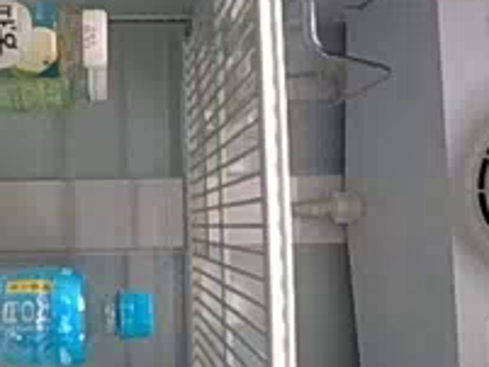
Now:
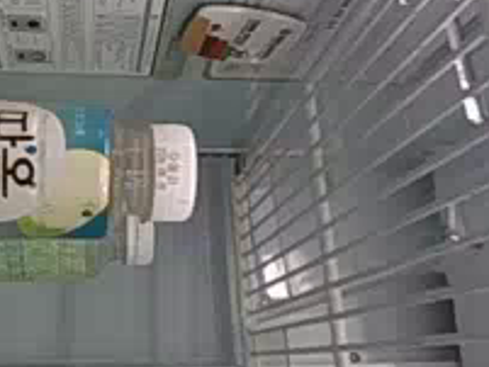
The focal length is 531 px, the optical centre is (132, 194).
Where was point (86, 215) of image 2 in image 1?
[45, 64]
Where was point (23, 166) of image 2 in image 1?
[9, 37]
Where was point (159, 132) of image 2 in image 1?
[86, 15]
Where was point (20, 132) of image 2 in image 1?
[7, 18]
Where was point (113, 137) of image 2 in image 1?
[58, 19]
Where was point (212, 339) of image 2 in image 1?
[166, 155]
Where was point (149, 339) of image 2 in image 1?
[120, 160]
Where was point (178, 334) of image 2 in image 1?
[142, 157]
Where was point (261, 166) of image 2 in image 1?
[198, 29]
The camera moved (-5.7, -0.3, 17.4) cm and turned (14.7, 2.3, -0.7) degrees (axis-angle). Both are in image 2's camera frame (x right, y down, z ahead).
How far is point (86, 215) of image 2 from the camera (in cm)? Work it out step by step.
In image 1: (45, 64)
Lens distortion: small
Without the rotation = (45, 64) rotated by (-14.7, -2.3, 0.7) degrees = (26, 201)
Parallax in x = 26 - 86 = -60 px
Pixels from centre = 26 - 132 = -106 px
Depth = (focal length * move right - pixels from centre * move ahead) / parallax = (531 * (-5.7) - (-106) * 17.4) / (-60) = (-3026.7 - (-1844.4)) / (-60) = -1182.3 / (-60) = 19.7 cm
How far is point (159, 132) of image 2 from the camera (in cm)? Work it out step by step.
In image 1: (86, 15)
Lens distortion: small
Without the rotation = (86, 15) rotated by (-14.7, -2.3, 0.7) degrees = (68, 156)
Parallax in x = 68 - 159 = -91 px
Pixels from centre = 68 - 132 = -64 px
Depth = (focal length * move right - pixels from centre * move ahead) / parallax = (531 * (-5.7) - (-64) * 17.4) / (-91) = (-3026.7 - (-1113.6)) / (-91) = -1913.1 / (-91) = 21.0 cm
